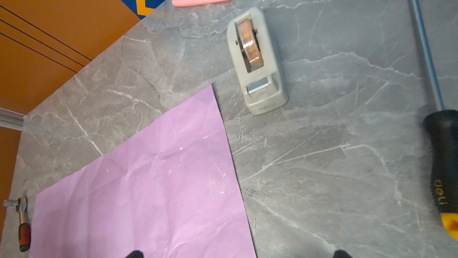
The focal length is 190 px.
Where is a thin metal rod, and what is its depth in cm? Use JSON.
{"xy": [429, 63], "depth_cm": 18.6}
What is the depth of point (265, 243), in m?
0.223
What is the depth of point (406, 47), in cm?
20.1
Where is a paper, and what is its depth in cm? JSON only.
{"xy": [154, 199], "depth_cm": 31.3}
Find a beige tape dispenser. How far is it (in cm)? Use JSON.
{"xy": [251, 41], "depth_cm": 21.7}
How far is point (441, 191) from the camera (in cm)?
15.3
